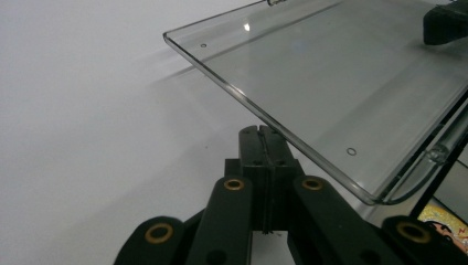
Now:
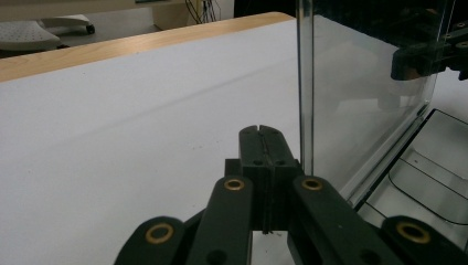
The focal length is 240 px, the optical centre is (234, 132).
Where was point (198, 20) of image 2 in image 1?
out of view
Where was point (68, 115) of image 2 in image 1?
[43, 27]
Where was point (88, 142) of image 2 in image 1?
[70, 62]
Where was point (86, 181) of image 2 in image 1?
[69, 110]
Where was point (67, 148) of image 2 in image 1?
[43, 68]
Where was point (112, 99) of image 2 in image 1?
[99, 10]
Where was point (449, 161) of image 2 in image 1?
out of view
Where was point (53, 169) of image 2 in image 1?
[25, 94]
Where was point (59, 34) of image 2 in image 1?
out of view
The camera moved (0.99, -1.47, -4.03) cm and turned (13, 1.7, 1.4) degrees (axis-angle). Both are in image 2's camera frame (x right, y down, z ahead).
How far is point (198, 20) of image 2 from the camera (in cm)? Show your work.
Match in image 1: out of view, so can't triangulate
Estimated depth ≈ 144.0 cm
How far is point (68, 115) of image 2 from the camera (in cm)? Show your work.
Match in image 1: (43, 27)
Lens distortion: small
With the camera's turn undone = (43, 27) rotated by (-13, -1.7, -1.4) degrees = (43, 90)
Disparity in x = 43 − 68 = -25 px
Pixels from centre = 43 − 234 = -191 px
Depth = (focal length × move right − pixels from centre × move ahead) ÷ disparity = (240 × 0.99 − (-191) × (-4.03)) ÷ (-25) = (237.6 − 769.73) ÷ (-25) = -532.13 ÷ (-25) = 21.3 cm
